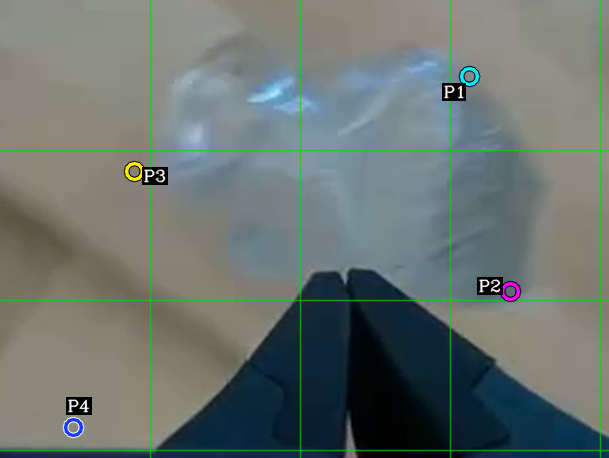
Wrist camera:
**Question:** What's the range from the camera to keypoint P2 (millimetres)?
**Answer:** Keypoint P2 is at a depth of 309 mm.

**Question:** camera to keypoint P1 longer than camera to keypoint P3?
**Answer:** yes

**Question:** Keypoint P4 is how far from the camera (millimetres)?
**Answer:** In this image, the depth of keypoint P4 is roughly 258 mm.

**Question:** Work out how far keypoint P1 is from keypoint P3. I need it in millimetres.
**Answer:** In the real scene, keypoint P1 and keypoint P3 are separated by 148 mm, point to point.

